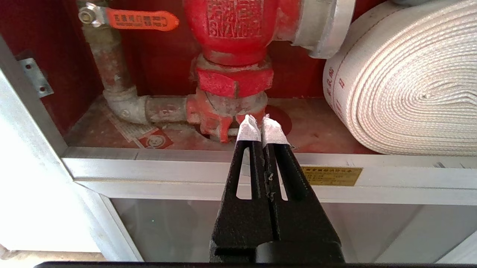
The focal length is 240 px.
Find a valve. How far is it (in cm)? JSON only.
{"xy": [95, 15], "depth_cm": 23.5}
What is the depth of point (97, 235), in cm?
39.6
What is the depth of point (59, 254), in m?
0.947
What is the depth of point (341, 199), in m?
0.316
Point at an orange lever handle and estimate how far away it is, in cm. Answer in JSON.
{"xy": [129, 19], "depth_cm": 22.2}
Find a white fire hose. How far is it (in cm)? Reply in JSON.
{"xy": [400, 75], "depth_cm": 24.8}
